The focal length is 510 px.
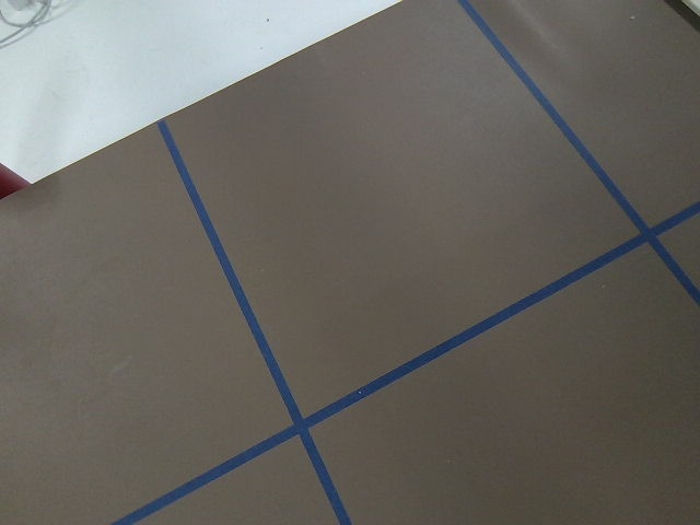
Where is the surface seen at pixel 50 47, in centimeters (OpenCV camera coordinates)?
(-48.1, -34.9, 81.2)

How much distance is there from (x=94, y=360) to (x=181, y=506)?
0.180 metres

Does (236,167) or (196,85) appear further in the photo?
(196,85)

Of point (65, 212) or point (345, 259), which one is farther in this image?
point (65, 212)

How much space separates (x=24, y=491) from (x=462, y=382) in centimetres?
45.3

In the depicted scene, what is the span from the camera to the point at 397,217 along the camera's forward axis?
0.559 metres

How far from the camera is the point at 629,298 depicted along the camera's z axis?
20.08 inches

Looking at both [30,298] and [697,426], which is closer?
[697,426]

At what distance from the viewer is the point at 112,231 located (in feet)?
1.927

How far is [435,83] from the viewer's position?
60.6 cm

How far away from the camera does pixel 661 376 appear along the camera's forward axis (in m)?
0.485

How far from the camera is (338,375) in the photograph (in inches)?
20.24

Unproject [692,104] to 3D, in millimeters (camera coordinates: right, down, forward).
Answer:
(384, -180, 566)

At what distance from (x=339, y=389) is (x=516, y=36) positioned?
1.532ft

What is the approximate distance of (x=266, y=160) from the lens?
23.48 inches

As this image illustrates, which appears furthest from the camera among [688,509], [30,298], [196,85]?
[196,85]

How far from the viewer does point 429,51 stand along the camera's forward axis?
24.39 inches

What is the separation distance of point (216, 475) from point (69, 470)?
15.3 centimetres

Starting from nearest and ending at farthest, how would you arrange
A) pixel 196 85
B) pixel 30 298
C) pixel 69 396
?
pixel 69 396 → pixel 30 298 → pixel 196 85

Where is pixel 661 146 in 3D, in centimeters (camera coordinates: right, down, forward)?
(34.2, -13.0, 55.5)

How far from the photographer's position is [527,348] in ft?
1.656

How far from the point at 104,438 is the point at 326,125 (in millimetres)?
418

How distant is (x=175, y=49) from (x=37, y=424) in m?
0.565
